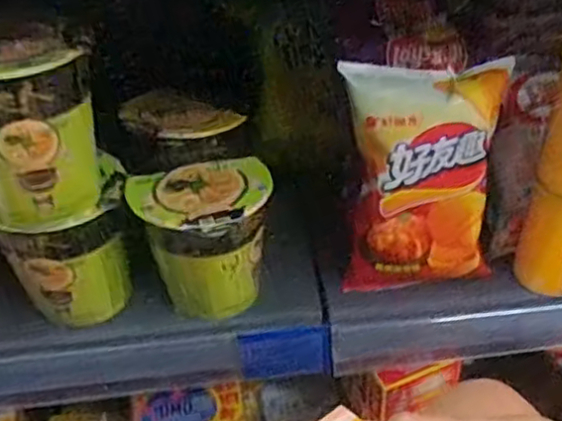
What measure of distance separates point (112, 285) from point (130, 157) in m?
0.106

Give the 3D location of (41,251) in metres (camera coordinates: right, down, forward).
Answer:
(-0.173, 0.033, 0.530)

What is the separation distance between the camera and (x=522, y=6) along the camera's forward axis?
2.314ft

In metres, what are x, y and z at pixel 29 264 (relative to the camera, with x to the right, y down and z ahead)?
(-0.186, 0.044, 0.543)

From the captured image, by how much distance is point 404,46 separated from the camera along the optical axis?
1.891 ft

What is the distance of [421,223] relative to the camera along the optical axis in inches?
21.92

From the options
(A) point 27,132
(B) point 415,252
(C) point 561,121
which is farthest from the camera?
(B) point 415,252

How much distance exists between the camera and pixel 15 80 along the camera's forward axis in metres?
0.439

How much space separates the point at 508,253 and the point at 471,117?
171 millimetres

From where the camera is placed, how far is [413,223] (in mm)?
555

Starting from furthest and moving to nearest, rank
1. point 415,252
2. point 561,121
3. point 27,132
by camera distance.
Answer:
point 415,252, point 561,121, point 27,132

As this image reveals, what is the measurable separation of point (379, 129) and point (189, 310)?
0.222 meters

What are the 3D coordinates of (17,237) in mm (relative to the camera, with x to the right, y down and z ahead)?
(-187, 22, 527)

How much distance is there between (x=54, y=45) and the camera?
0.455 m

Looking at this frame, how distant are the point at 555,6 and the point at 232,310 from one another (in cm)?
46.4

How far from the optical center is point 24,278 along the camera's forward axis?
1.823 ft

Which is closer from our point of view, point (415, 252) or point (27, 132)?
point (27, 132)

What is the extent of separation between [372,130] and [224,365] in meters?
0.245

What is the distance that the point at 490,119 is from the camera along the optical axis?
53.1 centimetres

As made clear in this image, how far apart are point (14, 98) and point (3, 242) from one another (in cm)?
13.8

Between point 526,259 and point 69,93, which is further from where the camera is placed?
point 526,259

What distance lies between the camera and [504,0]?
70.8 cm

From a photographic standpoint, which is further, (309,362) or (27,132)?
(309,362)
